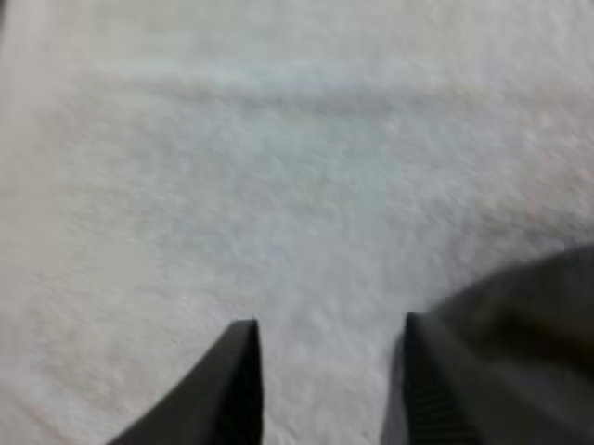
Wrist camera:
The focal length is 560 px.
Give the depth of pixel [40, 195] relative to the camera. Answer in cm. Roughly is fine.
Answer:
Somewhere near 35 cm.
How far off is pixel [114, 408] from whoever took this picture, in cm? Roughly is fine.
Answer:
Somewhere near 31 cm.
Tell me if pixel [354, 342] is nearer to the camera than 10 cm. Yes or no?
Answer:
No
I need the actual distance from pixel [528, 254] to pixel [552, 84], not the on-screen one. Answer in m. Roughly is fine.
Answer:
Best guess: 0.07 m.
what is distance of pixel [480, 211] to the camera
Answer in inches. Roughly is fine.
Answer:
Looks like 9 in.
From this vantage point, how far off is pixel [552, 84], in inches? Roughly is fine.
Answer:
Close to 9 in.
